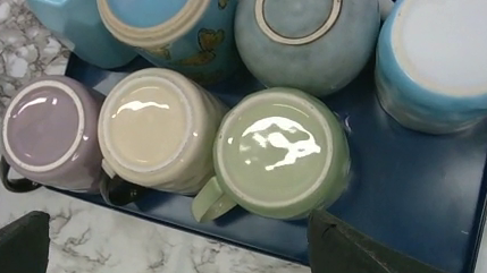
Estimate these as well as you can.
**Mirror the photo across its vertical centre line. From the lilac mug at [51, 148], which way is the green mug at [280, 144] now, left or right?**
Left.

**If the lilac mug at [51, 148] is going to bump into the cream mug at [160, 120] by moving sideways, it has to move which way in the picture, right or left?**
Right.

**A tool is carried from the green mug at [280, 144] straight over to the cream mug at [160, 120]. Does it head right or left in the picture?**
Left.

